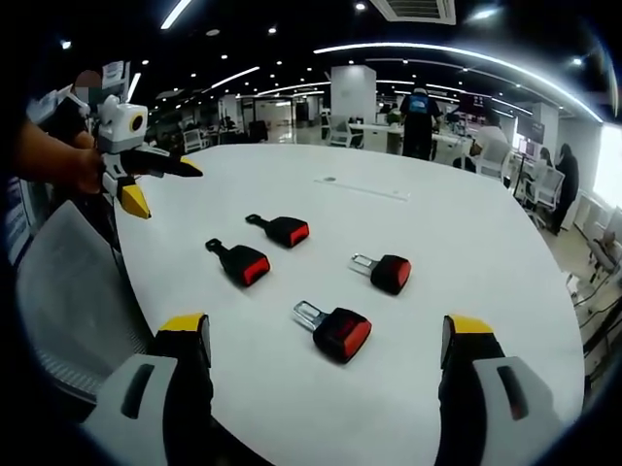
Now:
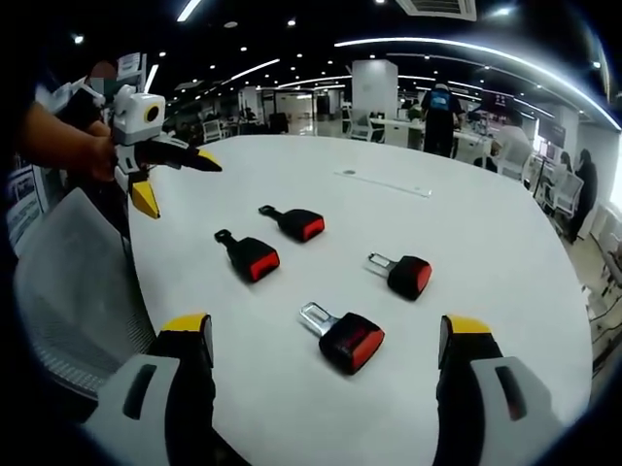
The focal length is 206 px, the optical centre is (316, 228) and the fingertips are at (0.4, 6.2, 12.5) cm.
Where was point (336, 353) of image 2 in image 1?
[329, 344]
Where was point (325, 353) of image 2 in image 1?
[318, 346]
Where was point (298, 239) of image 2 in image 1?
[286, 245]
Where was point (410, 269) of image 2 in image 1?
[391, 266]
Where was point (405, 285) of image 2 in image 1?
[387, 282]
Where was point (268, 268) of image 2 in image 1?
[260, 272]
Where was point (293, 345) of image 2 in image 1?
[288, 340]
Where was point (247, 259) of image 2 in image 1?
[239, 265]
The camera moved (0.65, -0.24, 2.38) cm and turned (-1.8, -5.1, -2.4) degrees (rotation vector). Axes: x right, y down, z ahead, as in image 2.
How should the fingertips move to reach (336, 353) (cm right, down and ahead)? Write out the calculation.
In image 1: (329, 344)
Lens distortion: too large to triangulate
Estimated depth ~ 16.1 cm
Right of the camera ~ 1.8 cm
Down from the camera ~ 11.4 cm
From the fingertips = (right, down, depth) - fingertips = (1.8, 11.4, 16.1) - (0.4, 6.2, 12.5) = (1.4, 5.2, 3.6) cm
Between the fingers? no
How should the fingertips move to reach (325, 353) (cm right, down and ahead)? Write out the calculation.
In image 1: (318, 346)
Lens distortion: too large to triangulate
Estimated depth ~ 17.2 cm
Right of the camera ~ 0.8 cm
Down from the camera ~ 12.2 cm
From the fingertips = (right, down, depth) - fingertips = (0.8, 12.2, 17.2) - (0.4, 6.2, 12.5) = (0.4, 6.0, 4.7) cm
Between the fingers? no
